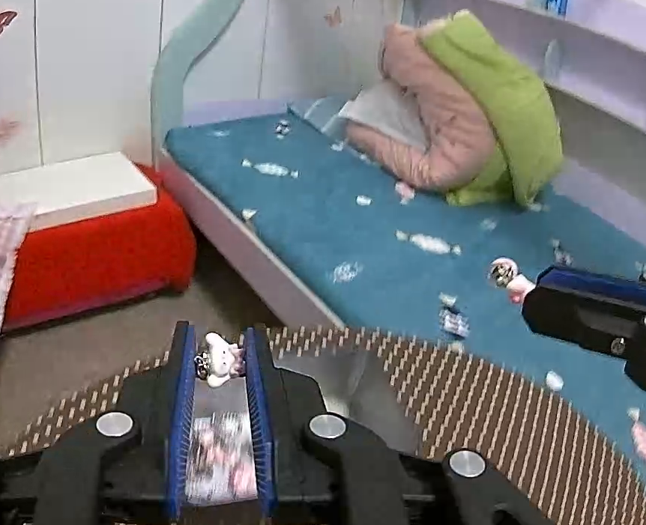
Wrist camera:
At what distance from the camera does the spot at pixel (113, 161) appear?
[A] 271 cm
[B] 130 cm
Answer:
B
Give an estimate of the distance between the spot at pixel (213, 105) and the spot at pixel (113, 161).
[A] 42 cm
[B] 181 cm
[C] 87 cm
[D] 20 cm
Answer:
A
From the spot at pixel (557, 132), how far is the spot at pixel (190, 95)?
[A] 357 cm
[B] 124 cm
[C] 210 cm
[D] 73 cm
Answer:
B
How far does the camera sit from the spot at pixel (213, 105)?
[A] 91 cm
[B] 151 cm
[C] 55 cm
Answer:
B
